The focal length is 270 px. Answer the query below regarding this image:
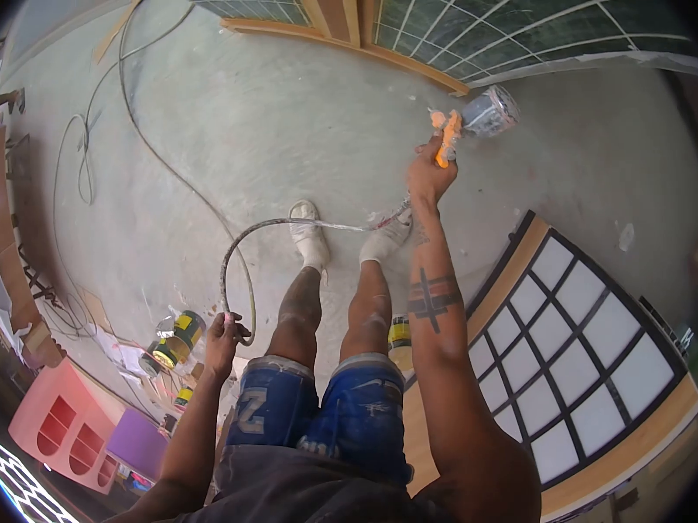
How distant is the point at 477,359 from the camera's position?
0.869 metres

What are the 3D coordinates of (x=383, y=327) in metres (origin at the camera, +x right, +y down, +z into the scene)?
(0.083, 0.159, 0.631)

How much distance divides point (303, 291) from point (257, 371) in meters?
0.313

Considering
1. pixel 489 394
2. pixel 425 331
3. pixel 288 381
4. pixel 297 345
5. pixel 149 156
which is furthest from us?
pixel 149 156

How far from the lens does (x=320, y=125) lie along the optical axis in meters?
0.792

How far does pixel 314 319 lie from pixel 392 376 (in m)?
0.292

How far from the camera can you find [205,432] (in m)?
0.346

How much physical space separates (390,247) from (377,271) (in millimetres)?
133

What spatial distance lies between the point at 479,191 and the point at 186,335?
1.442 meters

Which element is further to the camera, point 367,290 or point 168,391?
point 168,391

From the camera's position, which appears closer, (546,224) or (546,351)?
(546,351)

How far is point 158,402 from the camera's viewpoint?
1.754m

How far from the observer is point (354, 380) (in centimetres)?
49.3

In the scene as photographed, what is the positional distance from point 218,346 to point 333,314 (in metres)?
0.756

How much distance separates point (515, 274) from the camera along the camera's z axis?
0.830 m

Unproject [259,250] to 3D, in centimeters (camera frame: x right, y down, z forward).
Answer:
(-36.7, -4.5, 105.7)

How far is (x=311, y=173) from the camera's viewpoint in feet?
2.872

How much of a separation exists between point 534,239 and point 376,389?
743 mm

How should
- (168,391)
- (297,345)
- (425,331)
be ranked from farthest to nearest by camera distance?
1. (168,391)
2. (297,345)
3. (425,331)

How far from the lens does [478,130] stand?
1.277ft

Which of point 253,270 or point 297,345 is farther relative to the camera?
point 253,270

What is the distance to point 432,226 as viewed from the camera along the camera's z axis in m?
0.419

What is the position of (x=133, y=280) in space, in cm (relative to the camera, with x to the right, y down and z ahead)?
(-119.7, 11.3, 113.5)
